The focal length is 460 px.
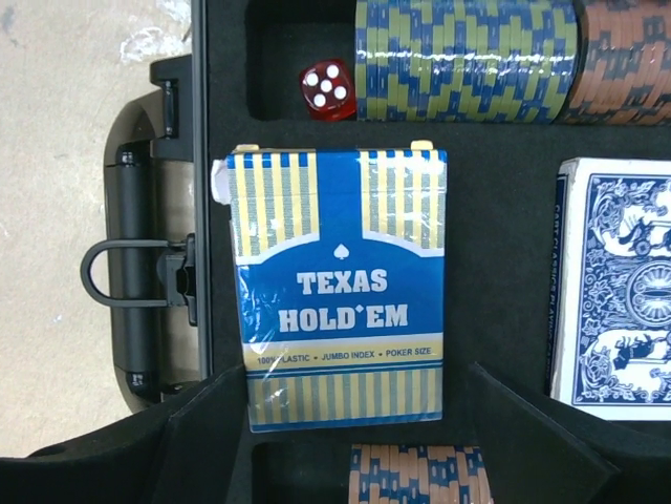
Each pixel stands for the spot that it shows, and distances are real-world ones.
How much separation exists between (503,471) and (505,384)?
0.020m

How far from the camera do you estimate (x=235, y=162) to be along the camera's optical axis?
5.52 inches

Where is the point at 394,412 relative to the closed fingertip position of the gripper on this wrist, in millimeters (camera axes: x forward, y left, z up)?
(7, -13, -16)

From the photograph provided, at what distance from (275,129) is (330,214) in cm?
3.9

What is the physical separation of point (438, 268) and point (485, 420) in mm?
48

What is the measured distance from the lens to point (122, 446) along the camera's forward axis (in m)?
0.075

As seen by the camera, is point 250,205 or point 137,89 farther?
point 137,89

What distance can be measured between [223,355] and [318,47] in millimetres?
120

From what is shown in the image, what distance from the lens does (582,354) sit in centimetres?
15.0

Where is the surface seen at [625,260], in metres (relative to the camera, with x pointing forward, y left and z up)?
(0.146, -0.098, -0.003)

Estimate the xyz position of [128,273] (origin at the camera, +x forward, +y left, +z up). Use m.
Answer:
(0.197, 0.087, -0.009)

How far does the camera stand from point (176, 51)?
21.0 cm

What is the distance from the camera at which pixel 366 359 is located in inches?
5.86

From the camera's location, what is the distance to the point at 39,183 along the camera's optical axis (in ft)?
0.724

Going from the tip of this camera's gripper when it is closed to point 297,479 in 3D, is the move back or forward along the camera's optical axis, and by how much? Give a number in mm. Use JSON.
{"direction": "forward", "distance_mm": 46}

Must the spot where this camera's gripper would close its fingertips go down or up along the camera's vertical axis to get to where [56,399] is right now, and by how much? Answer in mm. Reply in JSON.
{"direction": "down", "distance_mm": 35}

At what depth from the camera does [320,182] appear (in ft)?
0.460

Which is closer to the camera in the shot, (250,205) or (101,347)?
(250,205)

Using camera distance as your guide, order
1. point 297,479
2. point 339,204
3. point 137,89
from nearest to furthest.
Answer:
1. point 339,204
2. point 297,479
3. point 137,89

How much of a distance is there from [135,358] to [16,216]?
0.092 meters

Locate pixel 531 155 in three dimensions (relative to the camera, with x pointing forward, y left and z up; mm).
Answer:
(152, -67, 33)

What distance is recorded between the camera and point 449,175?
0.506ft

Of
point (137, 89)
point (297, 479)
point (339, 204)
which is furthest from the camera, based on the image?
point (137, 89)

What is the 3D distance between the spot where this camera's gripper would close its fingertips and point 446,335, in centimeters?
3.5

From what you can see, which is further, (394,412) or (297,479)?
(297,479)

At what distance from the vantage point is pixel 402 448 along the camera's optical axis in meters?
0.162

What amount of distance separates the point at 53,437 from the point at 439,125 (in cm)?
23.6
